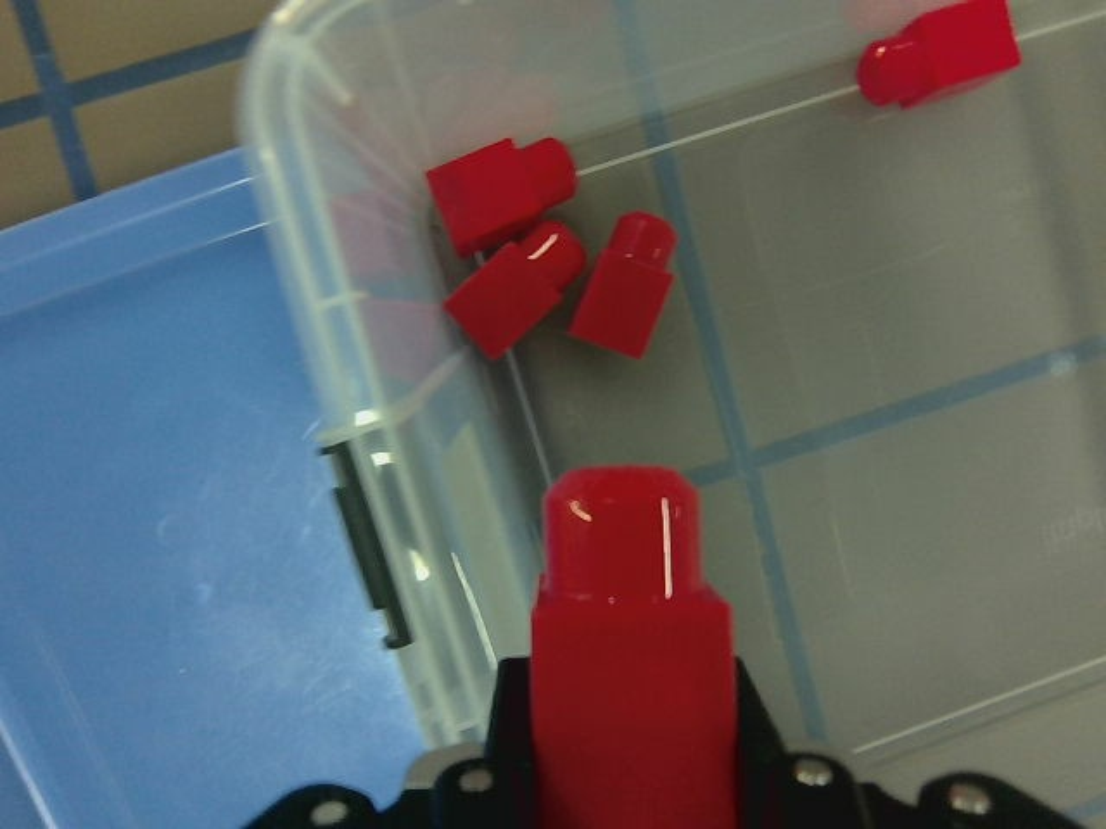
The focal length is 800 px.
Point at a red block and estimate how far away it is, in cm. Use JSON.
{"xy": [631, 660], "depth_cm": 12.4}
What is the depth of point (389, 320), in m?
0.214
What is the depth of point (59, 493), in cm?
34.5
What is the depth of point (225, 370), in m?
0.343
